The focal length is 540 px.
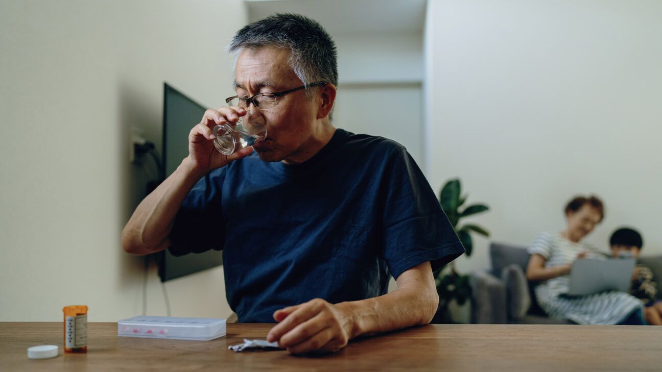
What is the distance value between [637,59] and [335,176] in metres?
4.27

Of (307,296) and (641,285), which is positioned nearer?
(307,296)

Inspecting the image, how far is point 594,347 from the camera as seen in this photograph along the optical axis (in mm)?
877

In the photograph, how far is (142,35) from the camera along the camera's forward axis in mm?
2369

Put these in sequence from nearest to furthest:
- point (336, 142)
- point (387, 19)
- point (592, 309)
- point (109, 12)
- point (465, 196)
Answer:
point (336, 142), point (109, 12), point (592, 309), point (465, 196), point (387, 19)

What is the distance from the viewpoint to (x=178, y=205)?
4.42 feet

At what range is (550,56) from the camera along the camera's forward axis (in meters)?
4.62

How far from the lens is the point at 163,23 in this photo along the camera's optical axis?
104 inches

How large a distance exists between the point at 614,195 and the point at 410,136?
194 cm

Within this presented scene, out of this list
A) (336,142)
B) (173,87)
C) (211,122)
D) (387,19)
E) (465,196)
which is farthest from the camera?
(387,19)

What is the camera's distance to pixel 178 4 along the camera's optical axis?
2885 mm

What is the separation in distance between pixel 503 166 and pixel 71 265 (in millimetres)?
3669

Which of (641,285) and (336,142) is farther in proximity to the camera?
(641,285)

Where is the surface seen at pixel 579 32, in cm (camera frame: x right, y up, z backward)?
(211, 130, -462)

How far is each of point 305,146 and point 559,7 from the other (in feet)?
13.4

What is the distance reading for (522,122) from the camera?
4.61m

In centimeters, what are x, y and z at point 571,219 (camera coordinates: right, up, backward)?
(178, -25, -403)

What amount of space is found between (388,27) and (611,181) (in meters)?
2.46

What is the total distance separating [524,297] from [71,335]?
320cm

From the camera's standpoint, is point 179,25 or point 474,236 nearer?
point 179,25

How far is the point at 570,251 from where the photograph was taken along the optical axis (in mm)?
3807

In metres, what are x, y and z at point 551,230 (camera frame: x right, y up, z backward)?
(1.82, -0.37, -4.50)

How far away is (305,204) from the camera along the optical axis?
4.37 feet
